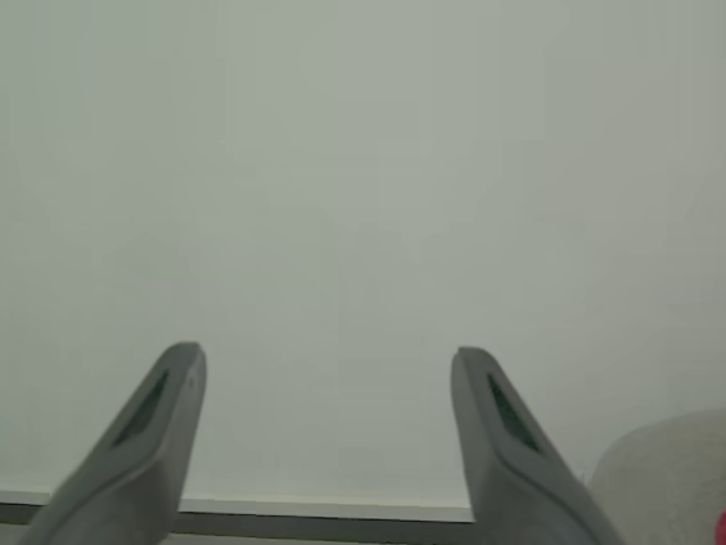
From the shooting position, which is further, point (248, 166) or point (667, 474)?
point (248, 166)

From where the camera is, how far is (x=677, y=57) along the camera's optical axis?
615 mm

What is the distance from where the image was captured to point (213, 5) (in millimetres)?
661

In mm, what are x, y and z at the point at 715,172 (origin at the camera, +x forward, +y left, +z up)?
(638, -347, 97)

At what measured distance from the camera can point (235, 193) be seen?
2.344ft

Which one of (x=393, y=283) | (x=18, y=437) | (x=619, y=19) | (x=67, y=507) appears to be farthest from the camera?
(x=18, y=437)

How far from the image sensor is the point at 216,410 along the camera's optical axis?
797 mm

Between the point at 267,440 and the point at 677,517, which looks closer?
the point at 677,517

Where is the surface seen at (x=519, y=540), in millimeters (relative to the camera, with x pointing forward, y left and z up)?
(77, -20, -34)

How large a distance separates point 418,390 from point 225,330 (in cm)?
24.6

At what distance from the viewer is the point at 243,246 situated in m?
0.731

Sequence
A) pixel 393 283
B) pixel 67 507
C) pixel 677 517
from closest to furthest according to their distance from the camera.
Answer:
1. pixel 67 507
2. pixel 677 517
3. pixel 393 283

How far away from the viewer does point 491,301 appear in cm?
70.9

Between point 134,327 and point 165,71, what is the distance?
0.310 metres

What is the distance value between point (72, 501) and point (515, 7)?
64.3cm

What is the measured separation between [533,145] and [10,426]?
78.0 cm

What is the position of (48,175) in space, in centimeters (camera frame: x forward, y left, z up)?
(73.9, 37.4, 11.5)

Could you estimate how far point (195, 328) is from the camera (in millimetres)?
766

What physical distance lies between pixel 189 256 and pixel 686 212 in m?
0.544

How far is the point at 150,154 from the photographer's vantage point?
2.348ft

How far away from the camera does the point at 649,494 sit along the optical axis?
41.3 cm

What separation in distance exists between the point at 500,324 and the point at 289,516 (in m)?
0.384

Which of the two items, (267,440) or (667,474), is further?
(267,440)
